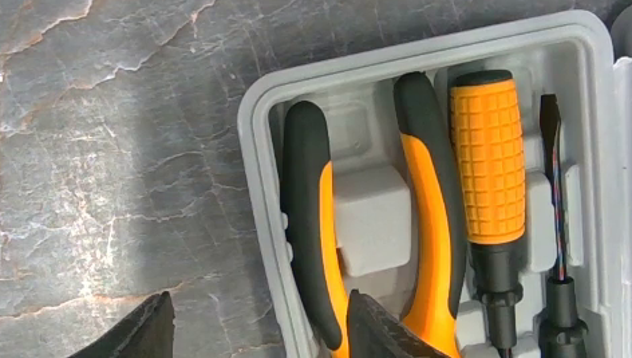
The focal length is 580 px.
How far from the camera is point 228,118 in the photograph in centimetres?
19.3

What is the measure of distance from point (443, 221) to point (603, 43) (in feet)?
0.242

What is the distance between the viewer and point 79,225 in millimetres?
189

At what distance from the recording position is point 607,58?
0.194 meters

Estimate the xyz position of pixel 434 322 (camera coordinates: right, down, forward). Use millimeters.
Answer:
(40, 49, 196)

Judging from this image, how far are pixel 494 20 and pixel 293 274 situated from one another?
4.34 inches

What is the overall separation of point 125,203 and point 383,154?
89 millimetres

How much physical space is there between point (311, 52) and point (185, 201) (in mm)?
65

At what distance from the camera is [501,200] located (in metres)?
0.194

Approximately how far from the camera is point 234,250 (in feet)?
0.662

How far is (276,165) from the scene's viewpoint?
18.8cm

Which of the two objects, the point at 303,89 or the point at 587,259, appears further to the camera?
the point at 587,259

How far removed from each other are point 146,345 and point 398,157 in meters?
0.121

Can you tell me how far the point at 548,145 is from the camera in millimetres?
205

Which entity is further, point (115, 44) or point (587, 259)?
point (587, 259)

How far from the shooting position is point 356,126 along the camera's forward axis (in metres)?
0.199

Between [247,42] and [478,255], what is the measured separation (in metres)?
0.106

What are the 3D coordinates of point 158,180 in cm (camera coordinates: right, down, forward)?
(-5.3, 0.1, 19.2)

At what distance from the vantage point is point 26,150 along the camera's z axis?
0.596 ft

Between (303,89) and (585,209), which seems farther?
(585,209)

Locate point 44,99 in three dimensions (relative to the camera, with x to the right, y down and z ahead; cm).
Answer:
(-8.6, -2.5, 18.1)
